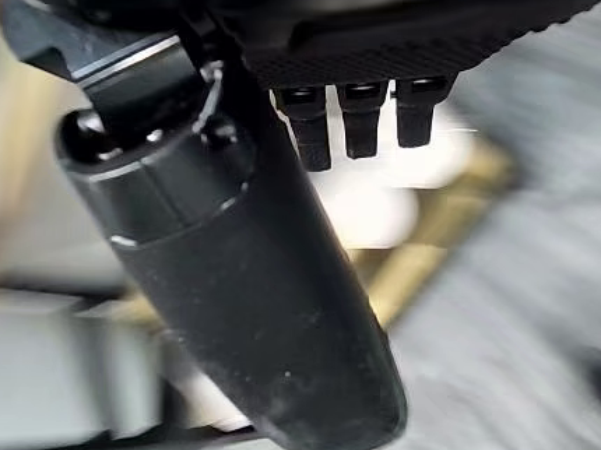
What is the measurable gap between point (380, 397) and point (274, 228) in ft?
0.172

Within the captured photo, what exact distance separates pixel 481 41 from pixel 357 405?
0.248 feet

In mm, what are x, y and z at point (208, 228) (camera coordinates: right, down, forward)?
(-14, 0, 64)

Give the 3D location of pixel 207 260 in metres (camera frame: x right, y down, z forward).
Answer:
(-0.015, 0.006, 0.067)

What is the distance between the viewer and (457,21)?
5.3 centimetres

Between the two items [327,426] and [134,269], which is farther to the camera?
[327,426]

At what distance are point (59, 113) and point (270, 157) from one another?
0.899 ft

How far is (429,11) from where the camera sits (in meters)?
0.051

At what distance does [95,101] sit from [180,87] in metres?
0.012

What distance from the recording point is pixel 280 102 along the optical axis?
0.103 metres

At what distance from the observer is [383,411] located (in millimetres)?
99

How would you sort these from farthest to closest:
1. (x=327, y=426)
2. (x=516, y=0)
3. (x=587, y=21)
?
1. (x=587, y=21)
2. (x=327, y=426)
3. (x=516, y=0)

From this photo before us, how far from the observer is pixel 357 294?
0.088 meters

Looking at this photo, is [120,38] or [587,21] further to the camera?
[587,21]

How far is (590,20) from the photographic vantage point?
0.643 metres

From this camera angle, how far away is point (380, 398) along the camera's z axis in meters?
0.097

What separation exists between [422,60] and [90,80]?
4.9cm

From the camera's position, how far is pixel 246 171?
6.4cm

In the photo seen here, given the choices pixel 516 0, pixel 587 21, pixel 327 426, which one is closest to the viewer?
pixel 516 0

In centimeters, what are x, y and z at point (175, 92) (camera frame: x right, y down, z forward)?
(-1.7, -1.8, 5.8)

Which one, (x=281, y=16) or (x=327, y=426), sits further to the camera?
(x=327, y=426)

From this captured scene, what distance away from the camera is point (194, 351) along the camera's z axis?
7.9 cm

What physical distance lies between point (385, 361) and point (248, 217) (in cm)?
5.4
